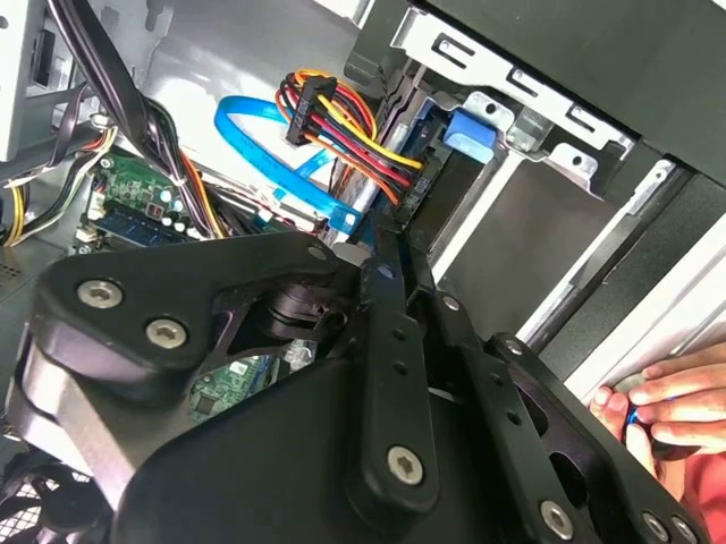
Determine whether the spot at (241,320) is positioned farther from the camera than the spot at (672,198). (Y/N)

N

distance camera the spot at (81,194)

312 millimeters

I'd like the distance from the camera to the spot at (649,453).

371 millimeters

Compute the depth of the spot at (148,330) in camera coordinates.

68 millimeters

depth of the spot at (484,406)

83 millimeters

Please estimate how far the spot at (148,330) lies from the spot at (617,517).

86 millimeters

What's the spatial distance between the spot at (81,194) and the spot at (672,198)?

342 millimeters

How far off is the spot at (617,517) from whoever took this picture?

79 millimeters

